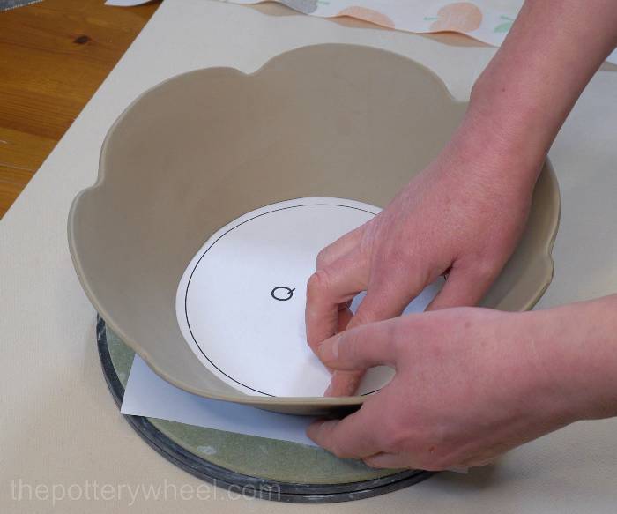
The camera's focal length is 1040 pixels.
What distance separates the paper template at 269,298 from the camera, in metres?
0.644
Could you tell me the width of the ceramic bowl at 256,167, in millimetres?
311
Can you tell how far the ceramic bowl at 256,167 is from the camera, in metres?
0.699
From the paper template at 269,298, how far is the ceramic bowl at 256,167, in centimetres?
10.2
